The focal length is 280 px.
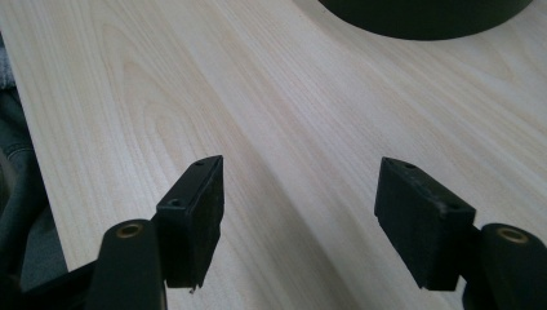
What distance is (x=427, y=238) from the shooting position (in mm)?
70

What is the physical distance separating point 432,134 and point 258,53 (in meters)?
0.105

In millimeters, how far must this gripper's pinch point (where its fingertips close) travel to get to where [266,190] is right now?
28

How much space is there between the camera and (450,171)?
128 millimetres

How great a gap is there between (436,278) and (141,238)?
0.072m

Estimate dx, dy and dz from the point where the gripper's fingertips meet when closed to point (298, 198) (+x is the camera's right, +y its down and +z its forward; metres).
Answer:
(0.003, 0.014, 0.020)

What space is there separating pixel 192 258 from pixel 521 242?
0.243 feet

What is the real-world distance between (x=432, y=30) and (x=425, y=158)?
0.248 feet

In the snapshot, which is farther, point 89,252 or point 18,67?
point 18,67

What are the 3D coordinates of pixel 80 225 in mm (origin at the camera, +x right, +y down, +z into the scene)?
(-97, 36, 140)

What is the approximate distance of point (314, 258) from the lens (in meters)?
0.122

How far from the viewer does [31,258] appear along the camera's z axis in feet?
0.726

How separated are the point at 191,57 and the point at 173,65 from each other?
0.040 ft

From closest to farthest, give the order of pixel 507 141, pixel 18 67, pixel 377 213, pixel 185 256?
pixel 185 256 → pixel 377 213 → pixel 507 141 → pixel 18 67

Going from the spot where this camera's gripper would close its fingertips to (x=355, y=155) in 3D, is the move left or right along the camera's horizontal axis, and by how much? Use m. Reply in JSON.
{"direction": "right", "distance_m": 0.031}

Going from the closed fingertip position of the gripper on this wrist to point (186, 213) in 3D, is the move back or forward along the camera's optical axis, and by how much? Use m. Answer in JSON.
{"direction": "back", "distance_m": 0.046}

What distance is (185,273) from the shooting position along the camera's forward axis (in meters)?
0.069

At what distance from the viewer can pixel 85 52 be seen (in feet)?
0.613

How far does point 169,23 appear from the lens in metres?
0.187

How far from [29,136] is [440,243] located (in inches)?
13.69

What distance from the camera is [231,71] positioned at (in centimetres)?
16.5

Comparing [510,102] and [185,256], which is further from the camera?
[510,102]

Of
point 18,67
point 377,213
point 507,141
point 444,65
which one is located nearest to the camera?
point 377,213

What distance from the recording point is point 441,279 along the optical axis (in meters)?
0.070

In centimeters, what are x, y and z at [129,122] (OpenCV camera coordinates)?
(-8.3, -1.9, 16.1)

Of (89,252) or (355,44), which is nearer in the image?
(89,252)

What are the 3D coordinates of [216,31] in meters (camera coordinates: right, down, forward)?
(-0.037, -0.079, 0.179)
